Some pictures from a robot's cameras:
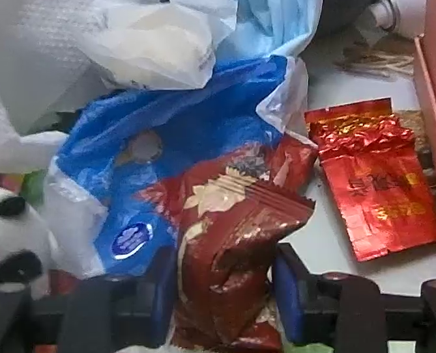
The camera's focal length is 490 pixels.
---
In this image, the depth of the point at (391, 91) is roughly 30.2 centimeters.
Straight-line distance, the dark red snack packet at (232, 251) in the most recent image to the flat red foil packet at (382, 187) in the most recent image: 12.6 centimeters.
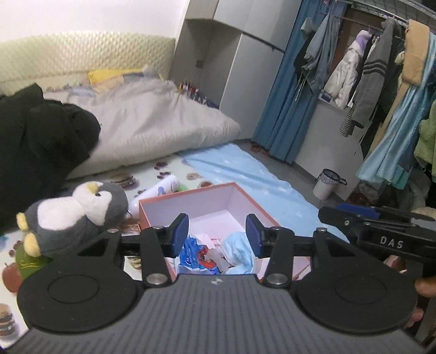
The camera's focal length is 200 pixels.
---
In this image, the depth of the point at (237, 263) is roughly 46.0 centimeters.
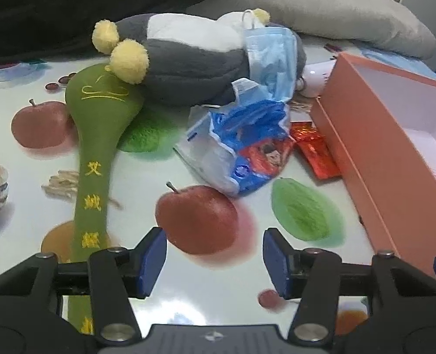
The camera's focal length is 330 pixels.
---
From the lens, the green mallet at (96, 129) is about 32.4 centimeters away.
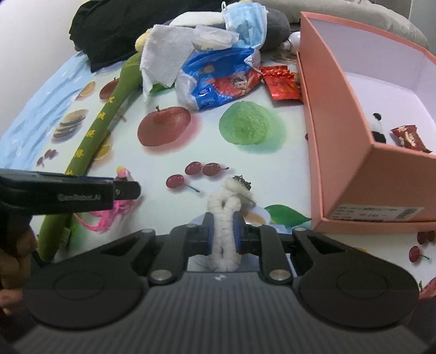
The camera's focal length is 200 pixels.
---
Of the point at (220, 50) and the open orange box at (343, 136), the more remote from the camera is the point at (220, 50).
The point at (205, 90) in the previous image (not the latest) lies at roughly 39.0 centimeters from the camera.
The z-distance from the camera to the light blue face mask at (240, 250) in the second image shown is 47.0 centimeters.
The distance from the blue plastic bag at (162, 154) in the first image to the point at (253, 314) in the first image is 12.7 centimeters.
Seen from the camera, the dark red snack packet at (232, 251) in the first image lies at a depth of 13.0 centimeters.
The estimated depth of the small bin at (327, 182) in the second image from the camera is 190.8 centimeters.
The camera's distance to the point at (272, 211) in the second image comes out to 74.3 centimeters.
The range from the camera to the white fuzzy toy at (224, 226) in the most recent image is 13.3 centimeters.
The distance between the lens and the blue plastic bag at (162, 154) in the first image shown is 24.5 centimeters.
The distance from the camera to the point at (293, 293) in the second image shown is 5.3 centimeters.
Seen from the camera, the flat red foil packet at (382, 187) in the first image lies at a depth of 22.9 centimeters.
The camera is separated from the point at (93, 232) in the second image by 41.8 centimeters.
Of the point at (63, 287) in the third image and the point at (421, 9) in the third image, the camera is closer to the point at (63, 287) in the third image.
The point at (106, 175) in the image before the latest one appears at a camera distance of 30.0 centimeters.
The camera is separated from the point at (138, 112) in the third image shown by 38.0 centimeters.
